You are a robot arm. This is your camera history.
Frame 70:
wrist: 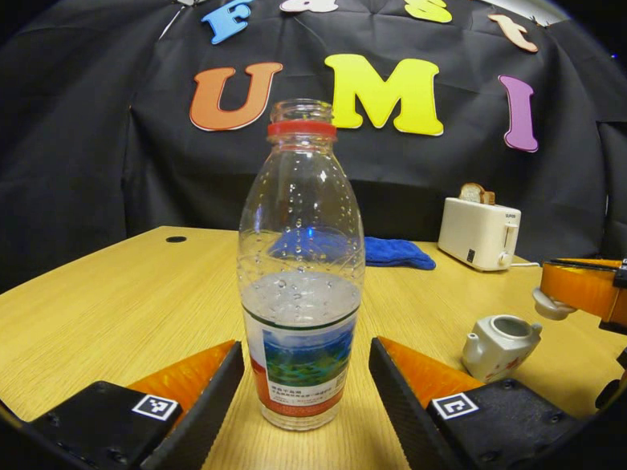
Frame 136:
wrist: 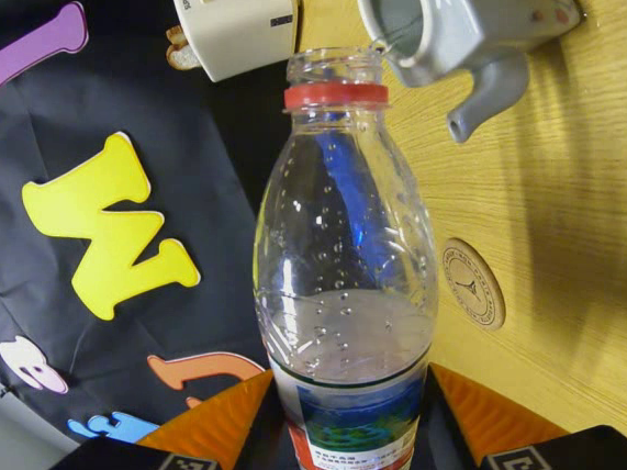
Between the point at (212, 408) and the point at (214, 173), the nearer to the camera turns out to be the point at (212, 408).
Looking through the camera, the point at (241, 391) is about 122 mm away.
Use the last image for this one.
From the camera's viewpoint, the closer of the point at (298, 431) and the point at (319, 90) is the point at (319, 90).
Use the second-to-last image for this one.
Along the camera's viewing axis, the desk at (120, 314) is 235 mm out.
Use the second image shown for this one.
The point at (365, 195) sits 92 mm from the camera.
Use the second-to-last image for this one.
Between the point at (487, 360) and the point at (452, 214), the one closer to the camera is the point at (487, 360).
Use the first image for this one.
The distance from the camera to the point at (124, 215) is 714 mm.
